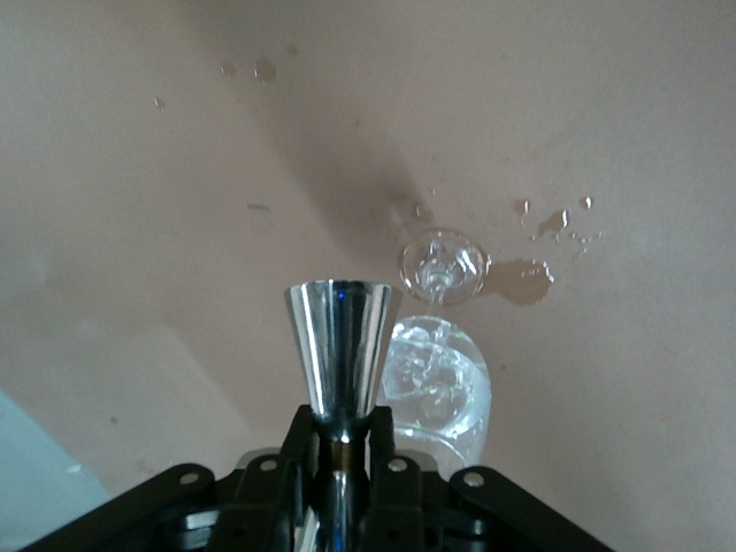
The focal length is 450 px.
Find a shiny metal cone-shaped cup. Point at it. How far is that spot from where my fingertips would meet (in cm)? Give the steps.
Where the fingertips would meet: at (343, 449), depth: about 16.4 cm
Shiny metal cone-shaped cup: at (343, 319), depth: about 13.3 cm
Forward = object depth - fingertip depth = 13.3 - 16.4 = -3.1 cm
Right of the fingertips: about 0.2 cm
Down from the fingertips: about -5.1 cm
Straight-line distance = sqrt(forward^2 + right^2 + down^2) = sqrt((-3.1)^2 + 0.2^2 + (-5.1)^2) = 6.0 cm
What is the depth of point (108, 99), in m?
0.35
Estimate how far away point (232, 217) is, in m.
0.39
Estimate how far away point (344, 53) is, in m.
0.30
